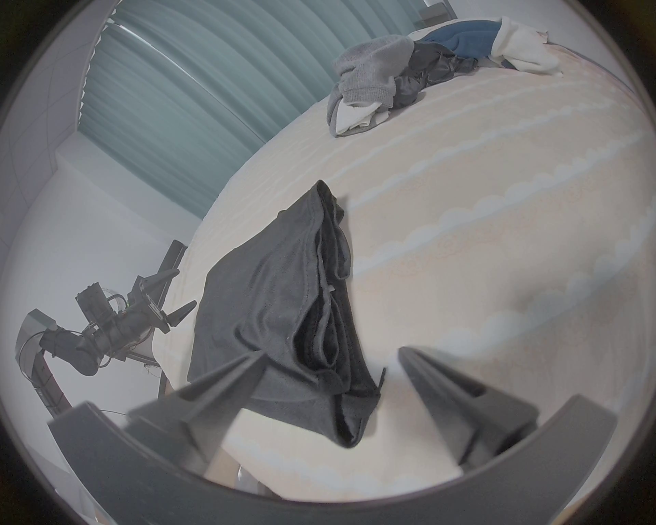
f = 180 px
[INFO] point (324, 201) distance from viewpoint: 176 millimetres.
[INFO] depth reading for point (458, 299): 87 millimetres.
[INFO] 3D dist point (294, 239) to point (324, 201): 49 millimetres.
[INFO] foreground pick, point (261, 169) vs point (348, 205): Point (348, 205).
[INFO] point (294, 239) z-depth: 181 millimetres.
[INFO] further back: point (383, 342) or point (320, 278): Point (320, 278).
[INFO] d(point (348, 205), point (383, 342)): 139 millimetres.
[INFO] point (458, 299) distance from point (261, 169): 721 millimetres.
